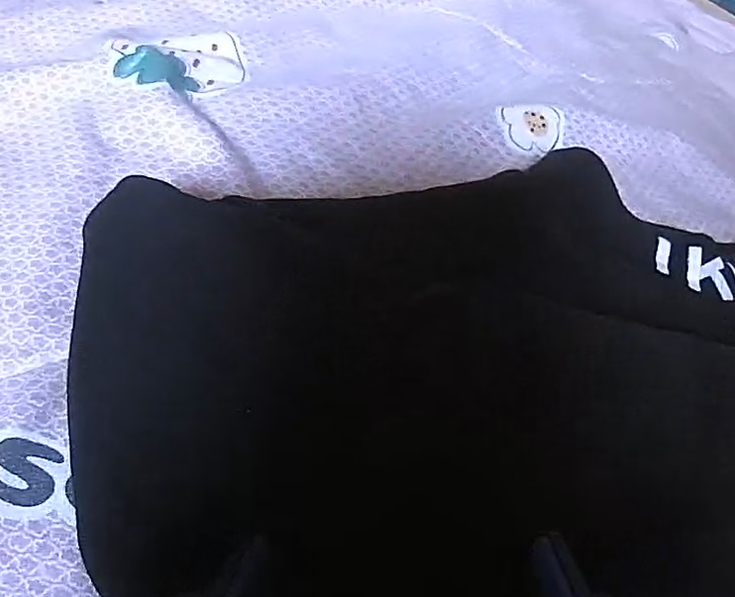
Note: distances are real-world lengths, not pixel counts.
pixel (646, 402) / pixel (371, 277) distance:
7.8 centimetres.
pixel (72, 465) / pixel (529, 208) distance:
15.4 centimetres.
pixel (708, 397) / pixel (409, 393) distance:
9.0 centimetres.
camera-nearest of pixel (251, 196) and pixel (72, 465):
Pixel (72, 465).
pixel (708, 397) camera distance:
15.2 centimetres.
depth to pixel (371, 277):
15.5 centimetres.
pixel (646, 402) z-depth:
14.5 centimetres.
